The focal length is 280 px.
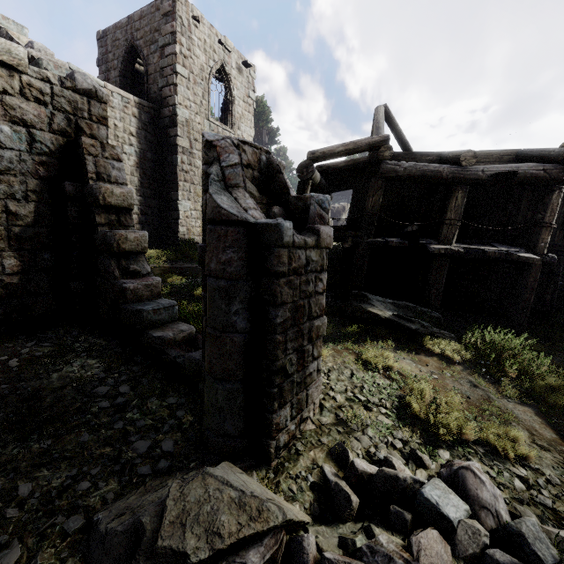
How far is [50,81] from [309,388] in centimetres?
767

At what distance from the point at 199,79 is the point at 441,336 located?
597 inches

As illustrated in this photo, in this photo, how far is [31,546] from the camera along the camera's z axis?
2.49 metres

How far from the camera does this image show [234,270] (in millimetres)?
3166

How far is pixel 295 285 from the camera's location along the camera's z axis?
346cm

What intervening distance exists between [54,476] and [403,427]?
4527 mm

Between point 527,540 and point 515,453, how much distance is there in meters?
2.00

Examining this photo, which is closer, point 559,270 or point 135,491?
point 135,491

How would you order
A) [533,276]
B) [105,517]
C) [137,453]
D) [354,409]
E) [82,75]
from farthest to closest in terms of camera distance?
1. [533,276]
2. [82,75]
3. [354,409]
4. [137,453]
5. [105,517]

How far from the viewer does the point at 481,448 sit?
4262 mm

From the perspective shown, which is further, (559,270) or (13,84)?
(559,270)

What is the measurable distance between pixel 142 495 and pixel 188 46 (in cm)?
1653

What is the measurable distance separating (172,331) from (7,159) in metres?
4.48

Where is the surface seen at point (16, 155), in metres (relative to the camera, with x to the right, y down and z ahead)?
(-5.06, -2.41, 5.38)

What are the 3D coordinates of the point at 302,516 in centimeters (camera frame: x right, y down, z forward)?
(21, 233, 279)

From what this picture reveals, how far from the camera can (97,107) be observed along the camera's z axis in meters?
6.38

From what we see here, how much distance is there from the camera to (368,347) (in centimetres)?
673

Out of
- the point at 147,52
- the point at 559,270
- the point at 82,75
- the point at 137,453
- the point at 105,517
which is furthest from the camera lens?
the point at 147,52

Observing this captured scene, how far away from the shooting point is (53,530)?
2.63 meters

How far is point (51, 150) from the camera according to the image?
5.80 meters

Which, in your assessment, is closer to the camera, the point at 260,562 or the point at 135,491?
the point at 260,562

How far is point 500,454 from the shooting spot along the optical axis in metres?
4.19

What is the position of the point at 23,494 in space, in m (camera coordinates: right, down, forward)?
(-2.62, 2.16, 2.86)
